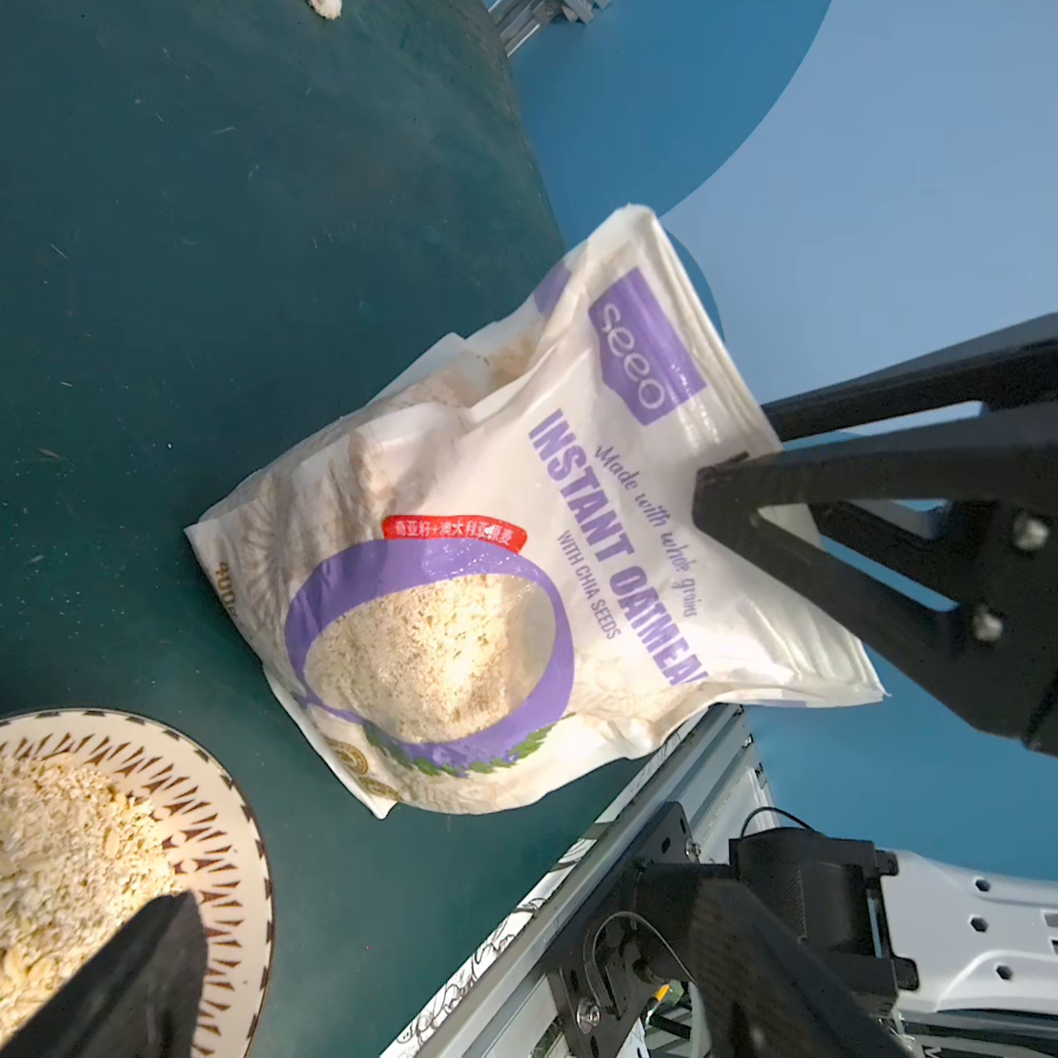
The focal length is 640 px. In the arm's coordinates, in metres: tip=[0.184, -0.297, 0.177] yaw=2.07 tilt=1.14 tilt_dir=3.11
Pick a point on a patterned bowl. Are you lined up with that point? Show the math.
Patterned bowl: at (160, 765)
Going straight down, the gripper lands at: (107, 871)
Error right in the image ≈ 0.006 m
Error up in the image ≈ 0.025 m
Image right, in the arm's axes = (cos(yaw), sin(yaw)) = (cos(2.07), sin(2.07)) = (-0.479, 0.878)
Image up, in the arm's axes = (-sin(yaw), cos(yaw)) = (-0.878, -0.479)
Move = error right × image right + error up × image up = 0.006 × (-0.479, 0.878) + 0.025 × (-0.878, -0.479) = (-0.025, -0.007) m
Target = tip + move = (0.184, -0.297) + (-0.025, -0.007) = (0.159, -0.304) m
Distance to move = √((-0.025)² + (-0.007)²) = 0.026 m
Lined up (within 0.02 m)? 0.026 ≥ 0.02, so no
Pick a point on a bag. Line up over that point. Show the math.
Bag: at (491, 611)
Going straight down, the gripper lands at: (107, 871)
Error right in the image ≈ 0.058 m
Error up in the image ≈ 0.062 m
Image right, in the arm's axes = (cos(yaw), sin(yaw)) = (cos(2.07), sin(2.07)) = (-0.479, 0.878)
Image up, in the arm's axes = (-sin(yaw), cos(yaw)) = (-0.878, -0.479)
Move = error right × image right + error up × image up = 0.058 × (-0.479, 0.878) + 0.062 × (-0.878, -0.479) = (-0.082, 0.021) m
Target = tip + move = (0.184, -0.297) + (-0.082, 0.021) = (0.102, -0.276) m
Distance to move = √((-0.082)² + 0.021²) = 0.085 m
Lined up before moving (within 0.02 m)? 0.085 ≥ 0.02, so no
